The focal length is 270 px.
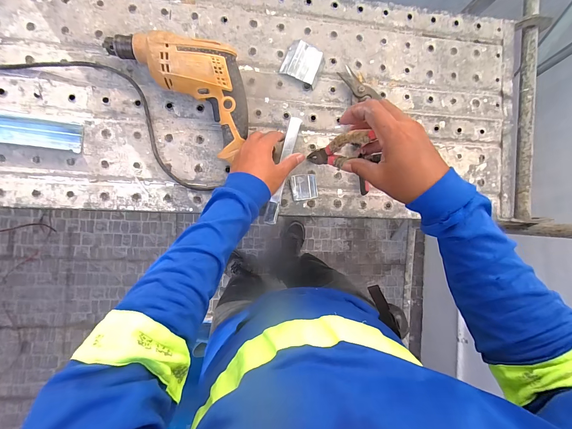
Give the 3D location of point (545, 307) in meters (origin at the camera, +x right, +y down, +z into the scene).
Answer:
(0.250, 0.090, 0.264)

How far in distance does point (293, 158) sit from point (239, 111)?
114 millimetres

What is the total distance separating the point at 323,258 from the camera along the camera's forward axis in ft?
4.89

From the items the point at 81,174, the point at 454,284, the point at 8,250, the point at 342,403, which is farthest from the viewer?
the point at 8,250

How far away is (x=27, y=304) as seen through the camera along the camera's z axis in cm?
127.3

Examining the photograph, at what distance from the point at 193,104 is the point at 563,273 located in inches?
45.23

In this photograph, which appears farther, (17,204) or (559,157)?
(559,157)

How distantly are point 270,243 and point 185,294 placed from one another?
1.12 m

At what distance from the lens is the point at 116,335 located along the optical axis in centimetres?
24.6

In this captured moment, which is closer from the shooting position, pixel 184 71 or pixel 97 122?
pixel 184 71

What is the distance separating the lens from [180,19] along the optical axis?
0.47 m

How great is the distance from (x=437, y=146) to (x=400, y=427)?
51.2 centimetres

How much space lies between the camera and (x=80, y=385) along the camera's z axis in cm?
21.3

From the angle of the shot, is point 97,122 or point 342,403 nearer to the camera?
point 342,403

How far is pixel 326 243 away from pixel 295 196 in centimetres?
103.2

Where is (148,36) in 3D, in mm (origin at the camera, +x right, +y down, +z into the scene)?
(-202, -262, 402)

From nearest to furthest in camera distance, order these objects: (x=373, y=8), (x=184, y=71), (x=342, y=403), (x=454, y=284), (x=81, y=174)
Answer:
(x=342, y=403) → (x=454, y=284) → (x=184, y=71) → (x=81, y=174) → (x=373, y=8)

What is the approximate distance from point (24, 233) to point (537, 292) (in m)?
1.77

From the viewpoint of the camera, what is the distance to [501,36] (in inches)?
22.16

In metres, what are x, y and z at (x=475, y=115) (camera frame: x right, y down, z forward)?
(0.383, -0.199, 0.553)

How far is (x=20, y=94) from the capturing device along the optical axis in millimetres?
434

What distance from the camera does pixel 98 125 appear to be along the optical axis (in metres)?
0.45

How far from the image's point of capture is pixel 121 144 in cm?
45.6
